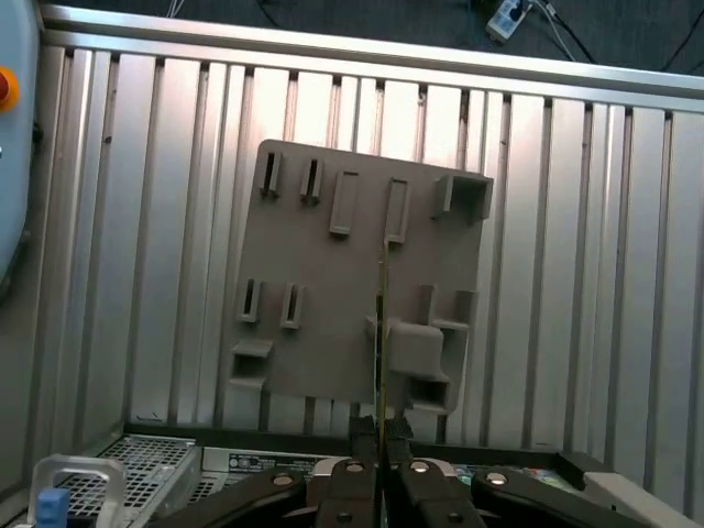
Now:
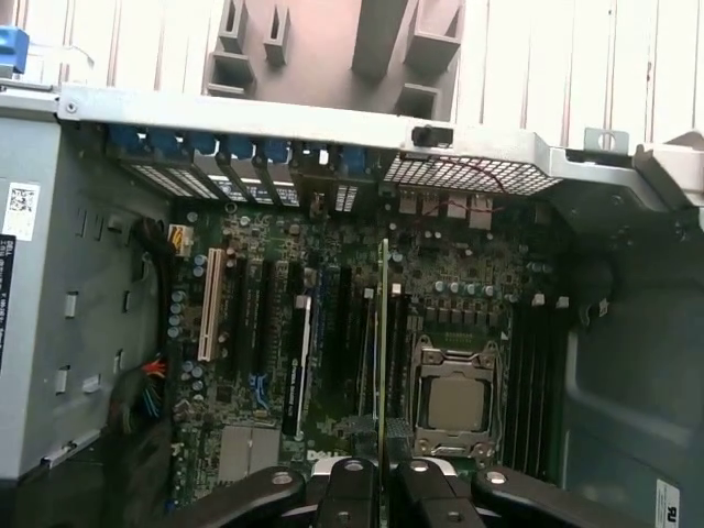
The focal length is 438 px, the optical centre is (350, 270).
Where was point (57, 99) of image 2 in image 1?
out of view
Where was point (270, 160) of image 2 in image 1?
out of view
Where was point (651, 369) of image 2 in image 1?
out of view
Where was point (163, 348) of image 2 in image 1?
out of view
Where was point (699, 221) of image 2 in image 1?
out of view
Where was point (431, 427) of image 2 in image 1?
out of view
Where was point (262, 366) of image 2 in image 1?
out of view
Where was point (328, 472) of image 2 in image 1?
on the gripper
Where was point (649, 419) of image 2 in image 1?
out of view
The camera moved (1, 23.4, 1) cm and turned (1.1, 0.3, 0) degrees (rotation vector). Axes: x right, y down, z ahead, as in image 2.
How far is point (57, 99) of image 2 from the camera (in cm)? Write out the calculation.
Match in image 1: out of view, so can't triangulate
Estimated depth: about 19.9 cm
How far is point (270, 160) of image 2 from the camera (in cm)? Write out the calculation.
Match in image 1: out of view, so can't triangulate
Estimated depth: about 23.9 cm
